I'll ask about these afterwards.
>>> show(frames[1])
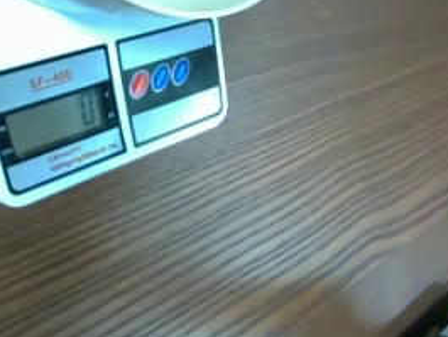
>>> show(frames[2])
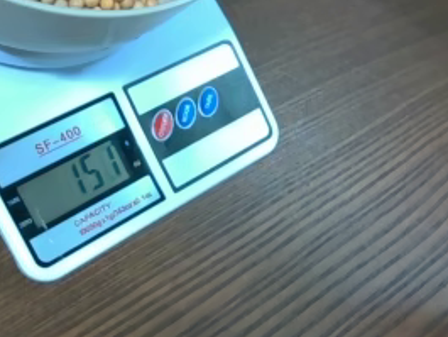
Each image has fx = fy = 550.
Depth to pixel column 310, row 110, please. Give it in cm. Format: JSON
{"estimate_cm": 33.2}
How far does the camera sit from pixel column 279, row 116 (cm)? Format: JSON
{"estimate_cm": 32.0}
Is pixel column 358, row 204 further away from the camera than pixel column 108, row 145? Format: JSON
{"estimate": true}
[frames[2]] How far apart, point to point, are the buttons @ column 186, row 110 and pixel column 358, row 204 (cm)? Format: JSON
{"estimate_cm": 12.3}
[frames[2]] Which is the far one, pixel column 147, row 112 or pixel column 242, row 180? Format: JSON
{"estimate": "pixel column 242, row 180"}
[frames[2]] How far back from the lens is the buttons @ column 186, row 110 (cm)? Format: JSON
{"estimate_cm": 27.0}
